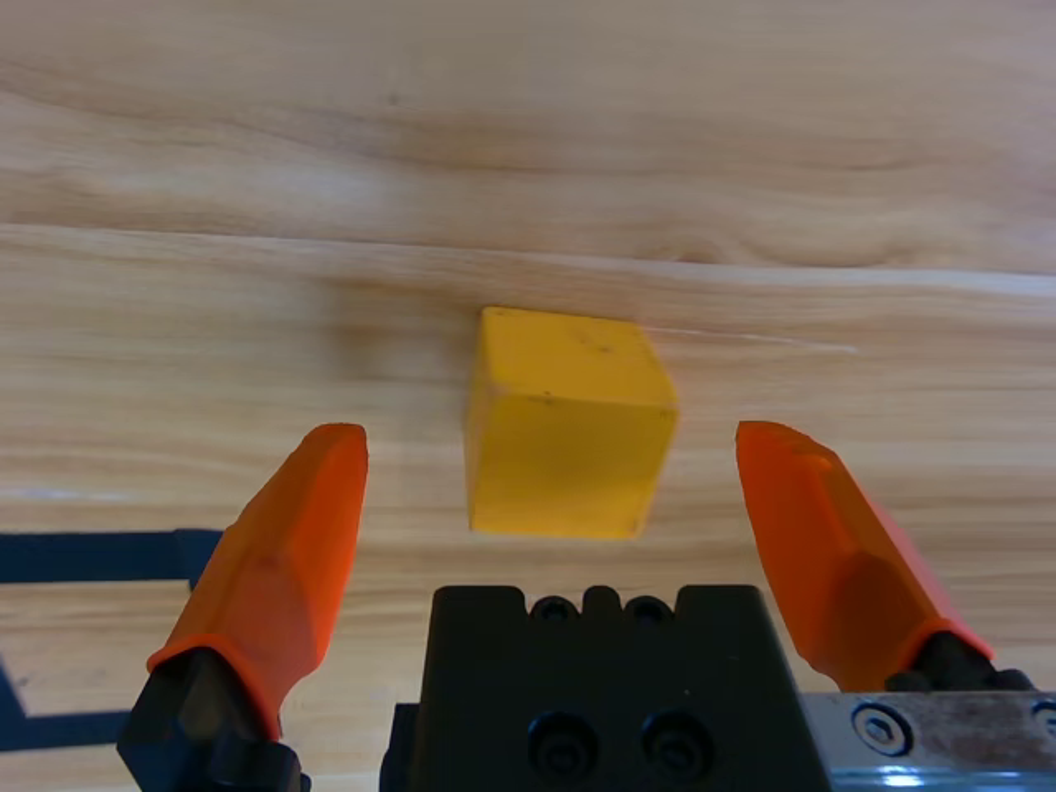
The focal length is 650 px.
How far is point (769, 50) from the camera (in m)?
0.14
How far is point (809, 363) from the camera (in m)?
0.18
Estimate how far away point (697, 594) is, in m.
0.09
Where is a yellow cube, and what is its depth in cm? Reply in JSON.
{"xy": [573, 403], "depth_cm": 12.3}
